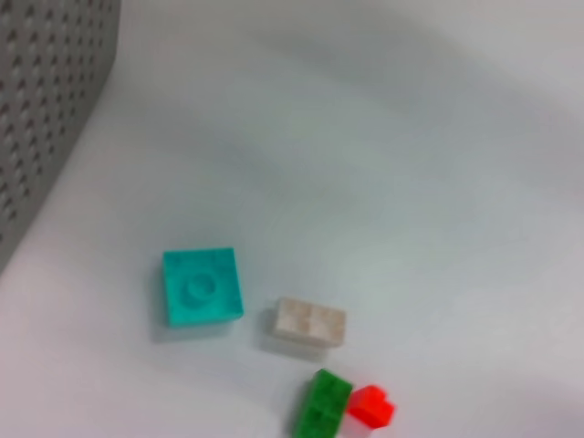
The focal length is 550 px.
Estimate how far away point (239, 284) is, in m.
0.242
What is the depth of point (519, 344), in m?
0.284
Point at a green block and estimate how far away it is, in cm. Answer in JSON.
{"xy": [325, 403], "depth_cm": 23.4}
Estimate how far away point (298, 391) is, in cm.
24.2
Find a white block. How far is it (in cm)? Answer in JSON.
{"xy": [307, 323], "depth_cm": 24.4}
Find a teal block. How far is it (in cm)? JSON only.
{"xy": [202, 283], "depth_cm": 24.1}
